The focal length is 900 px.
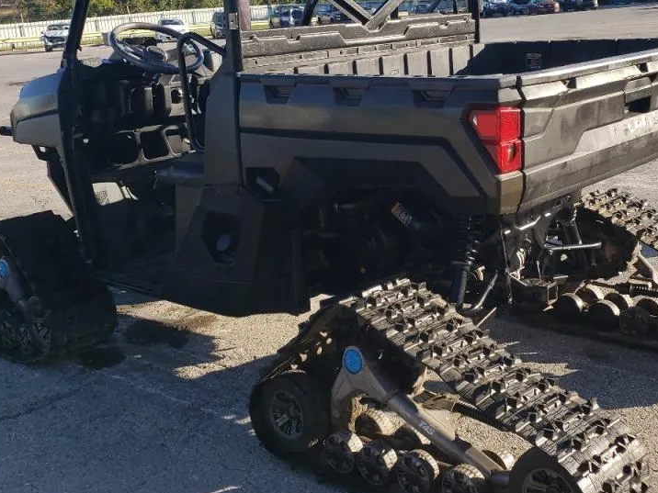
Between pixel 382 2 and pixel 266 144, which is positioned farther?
pixel 382 2

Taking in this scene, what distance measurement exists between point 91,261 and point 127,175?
0.54 metres

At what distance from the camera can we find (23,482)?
4.26 meters

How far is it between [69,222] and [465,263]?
112 inches

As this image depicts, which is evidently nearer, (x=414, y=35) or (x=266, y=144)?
(x=266, y=144)

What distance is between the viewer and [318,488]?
154 inches

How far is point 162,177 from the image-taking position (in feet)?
15.5

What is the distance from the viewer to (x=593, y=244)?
4.92 meters

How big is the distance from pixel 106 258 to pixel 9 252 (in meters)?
0.53

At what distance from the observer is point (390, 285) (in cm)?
381

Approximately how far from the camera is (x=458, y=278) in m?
3.96

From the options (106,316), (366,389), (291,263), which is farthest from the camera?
(106,316)

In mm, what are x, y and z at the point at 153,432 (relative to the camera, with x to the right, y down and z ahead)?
(-840, 900, 4588)

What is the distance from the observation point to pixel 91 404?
5.01 meters

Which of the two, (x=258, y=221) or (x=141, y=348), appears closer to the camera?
(x=258, y=221)

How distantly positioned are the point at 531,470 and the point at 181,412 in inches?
85.3

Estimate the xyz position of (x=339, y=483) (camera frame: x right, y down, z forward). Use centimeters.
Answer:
(5, 99, 390)

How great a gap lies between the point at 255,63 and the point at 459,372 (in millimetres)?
1753

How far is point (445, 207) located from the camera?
139 inches

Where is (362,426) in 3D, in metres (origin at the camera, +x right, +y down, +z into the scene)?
(0.15, 0.78, 3.98)

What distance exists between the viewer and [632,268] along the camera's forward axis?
17.3ft

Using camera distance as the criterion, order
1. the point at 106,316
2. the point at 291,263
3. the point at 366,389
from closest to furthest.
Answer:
the point at 366,389
the point at 291,263
the point at 106,316

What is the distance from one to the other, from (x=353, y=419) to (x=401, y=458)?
1.05 feet
